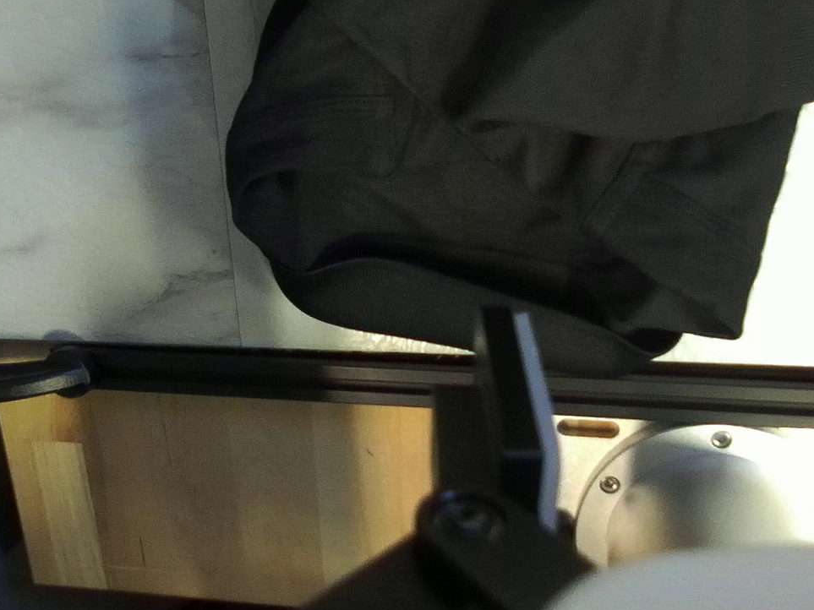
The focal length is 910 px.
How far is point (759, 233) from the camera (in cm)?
35.4
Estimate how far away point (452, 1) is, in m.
0.350
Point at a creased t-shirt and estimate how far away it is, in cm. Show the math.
Pixel: (550, 52)
Edge pixels: (234, 122), (794, 122)
Span in the image = 794 - 234 = 560 px
Physical span ≈ 21.4 cm
Depth = focal length * physical span / span in the image = 910 * 21.4 / 560 = 34.8 cm
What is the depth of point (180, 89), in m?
0.409
